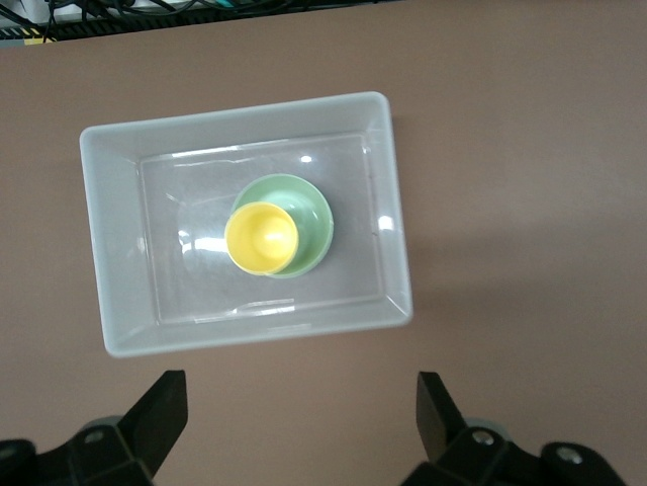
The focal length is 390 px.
Kindly provide the distance between point (224, 384) and the tub @ (119, 254).
Answer:
20.4 cm
I'd like the distance from the camera to the tub @ (119, 254).
Answer:
44.3 cm
What's the camera depth reading for point (224, 384)?
Answer:
49.8 cm
how far is it point (489, 277) to point (579, 242)
Answer:
12.5 cm
